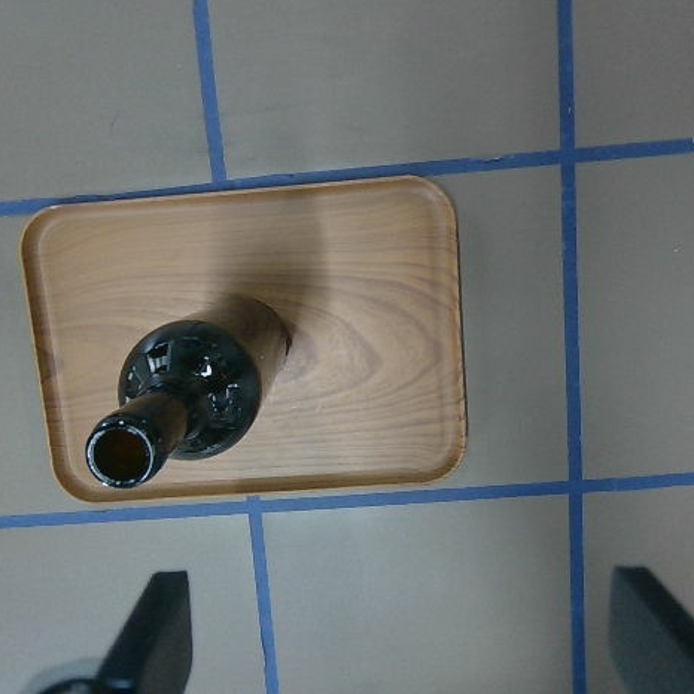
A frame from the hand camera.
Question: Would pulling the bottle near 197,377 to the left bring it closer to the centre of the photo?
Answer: no

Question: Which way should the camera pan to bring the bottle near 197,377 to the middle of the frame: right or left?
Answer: left

